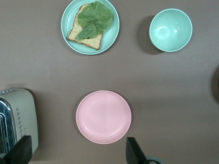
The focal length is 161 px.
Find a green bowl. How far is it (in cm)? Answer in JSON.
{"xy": [170, 30], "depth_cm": 54.4}
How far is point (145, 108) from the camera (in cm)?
58.8
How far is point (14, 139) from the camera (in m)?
0.437
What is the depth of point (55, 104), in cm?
59.9
